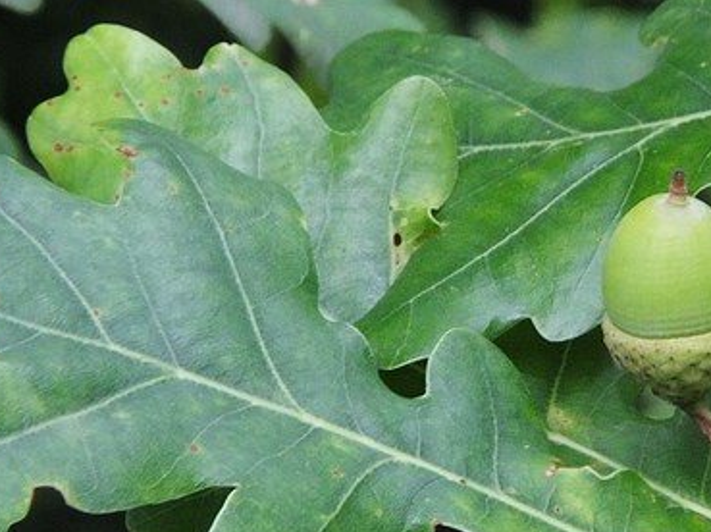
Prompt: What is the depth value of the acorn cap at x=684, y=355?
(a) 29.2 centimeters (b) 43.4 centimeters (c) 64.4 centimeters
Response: a

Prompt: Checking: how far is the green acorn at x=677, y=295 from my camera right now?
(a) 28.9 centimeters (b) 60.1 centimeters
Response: a

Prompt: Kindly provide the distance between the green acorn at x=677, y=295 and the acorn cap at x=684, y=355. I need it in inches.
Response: 0.3 inches

